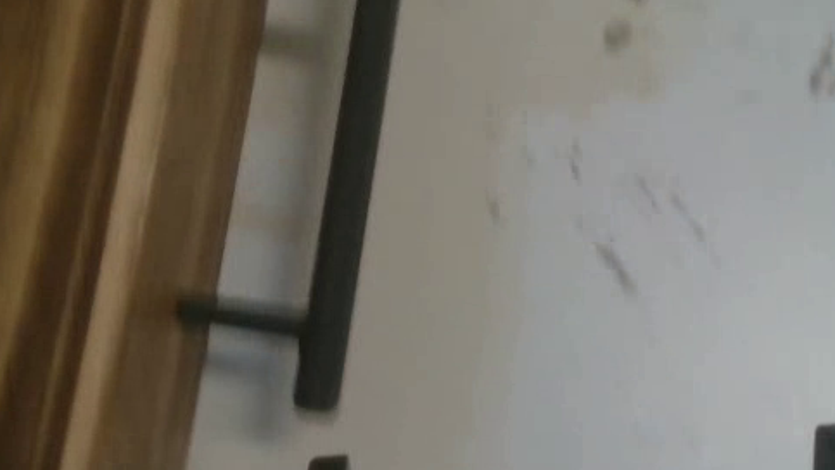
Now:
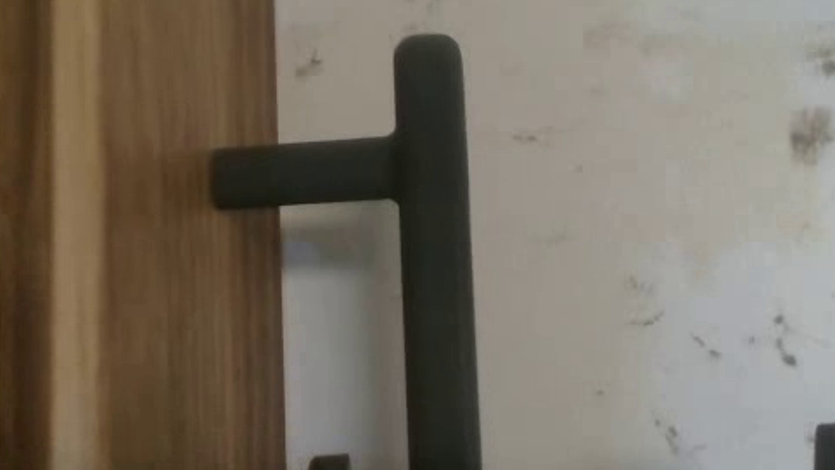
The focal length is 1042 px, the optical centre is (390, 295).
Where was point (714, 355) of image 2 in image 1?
[534, 166]
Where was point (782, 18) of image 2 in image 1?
out of view
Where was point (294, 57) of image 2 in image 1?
out of view
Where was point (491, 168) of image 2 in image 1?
[417, 18]
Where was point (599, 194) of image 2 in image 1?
[484, 50]
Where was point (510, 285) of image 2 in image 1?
[413, 96]
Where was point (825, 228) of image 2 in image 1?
[620, 102]
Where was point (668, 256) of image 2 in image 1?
[519, 99]
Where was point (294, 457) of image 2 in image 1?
[238, 180]
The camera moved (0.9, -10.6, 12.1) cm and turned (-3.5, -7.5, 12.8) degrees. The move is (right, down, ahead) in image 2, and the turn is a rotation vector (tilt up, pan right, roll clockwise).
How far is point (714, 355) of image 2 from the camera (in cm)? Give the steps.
Same point in image 1: (534, 166)
Lens distortion: small
With the camera's turn undone = (534, 166) rotated by (3.5, 7.5, -12.8) degrees = (637, 52)
Disparity in y = 52 - 355 = -303 px
Pixels from centre = 52 - 295 = -243 px
Depth = (focal length * move down - pixels from centre * move ahead) / disparity = (1042 * (-10.6) - (-243) * 12.1) / (-303) = (-11045.2 - (-2940.3)) / (-303) = -8104.9 / (-303) = 26.7 cm
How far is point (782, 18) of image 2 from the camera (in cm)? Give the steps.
Same point in image 1: out of view, so can't triangulate
Depth by eye ≈ 27.5 cm
